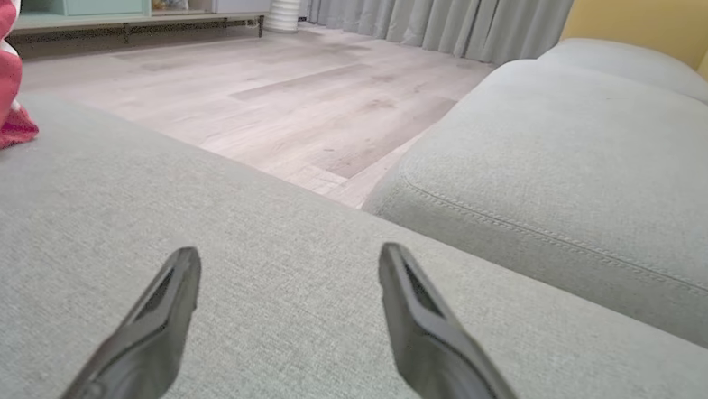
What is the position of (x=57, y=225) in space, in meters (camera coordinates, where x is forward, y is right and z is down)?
(0.231, -0.169, 0.014)

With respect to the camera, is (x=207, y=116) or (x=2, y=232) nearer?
(x=2, y=232)

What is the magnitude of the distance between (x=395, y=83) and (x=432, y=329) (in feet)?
8.001

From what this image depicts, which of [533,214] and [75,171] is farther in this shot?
[533,214]

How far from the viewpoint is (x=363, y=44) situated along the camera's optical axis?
340.1 cm

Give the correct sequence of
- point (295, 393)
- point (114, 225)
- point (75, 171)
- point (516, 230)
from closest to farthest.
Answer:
1. point (295, 393)
2. point (114, 225)
3. point (75, 171)
4. point (516, 230)

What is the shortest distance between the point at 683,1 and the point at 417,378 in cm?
276.9

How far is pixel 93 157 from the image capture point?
324 mm

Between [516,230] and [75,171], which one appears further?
[516,230]

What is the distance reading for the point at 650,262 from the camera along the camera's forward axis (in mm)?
441

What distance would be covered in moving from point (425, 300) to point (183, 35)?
2.938 m

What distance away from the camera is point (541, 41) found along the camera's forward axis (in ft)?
10.877

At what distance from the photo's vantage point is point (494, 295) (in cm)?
27.2

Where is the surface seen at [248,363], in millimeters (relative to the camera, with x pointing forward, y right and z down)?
(176, -43, 68)

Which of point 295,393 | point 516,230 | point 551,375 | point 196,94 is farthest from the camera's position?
point 196,94

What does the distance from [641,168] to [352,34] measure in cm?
345.8

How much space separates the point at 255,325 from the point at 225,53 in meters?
2.484

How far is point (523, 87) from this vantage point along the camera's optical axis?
3.059 feet

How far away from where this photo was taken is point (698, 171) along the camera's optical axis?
0.618 m

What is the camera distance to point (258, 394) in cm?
16.4

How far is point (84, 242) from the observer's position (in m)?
0.223

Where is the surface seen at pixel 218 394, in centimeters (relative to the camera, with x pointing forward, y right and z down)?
(16.0, -5.1, 7.4)

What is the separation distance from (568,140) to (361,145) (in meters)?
0.958
